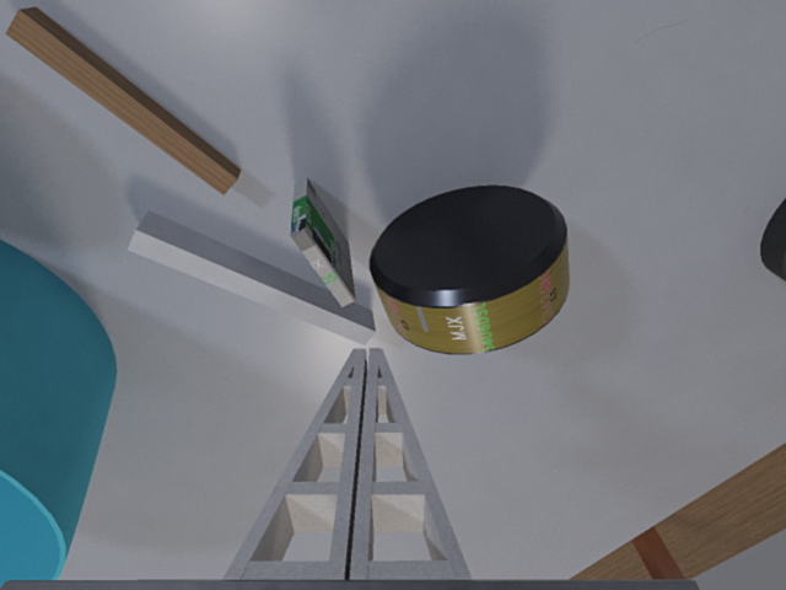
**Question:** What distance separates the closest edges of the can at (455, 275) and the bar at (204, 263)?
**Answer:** 3.1cm

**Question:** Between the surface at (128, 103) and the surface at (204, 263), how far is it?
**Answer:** 7.1cm

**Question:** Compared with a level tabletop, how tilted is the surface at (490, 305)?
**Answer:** 4 deg

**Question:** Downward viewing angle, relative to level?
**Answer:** 52 deg

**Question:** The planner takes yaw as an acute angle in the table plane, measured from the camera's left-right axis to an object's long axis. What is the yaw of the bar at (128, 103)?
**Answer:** 47 deg

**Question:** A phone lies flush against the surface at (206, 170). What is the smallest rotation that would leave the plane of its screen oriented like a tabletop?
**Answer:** 0 deg

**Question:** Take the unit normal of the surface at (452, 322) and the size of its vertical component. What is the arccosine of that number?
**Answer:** 24 deg

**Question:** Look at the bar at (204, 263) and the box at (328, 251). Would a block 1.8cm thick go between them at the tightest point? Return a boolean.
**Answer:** True

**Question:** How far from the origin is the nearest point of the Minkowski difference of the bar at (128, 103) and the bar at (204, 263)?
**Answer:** 3.0cm

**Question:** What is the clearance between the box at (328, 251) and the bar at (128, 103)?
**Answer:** 2.4cm

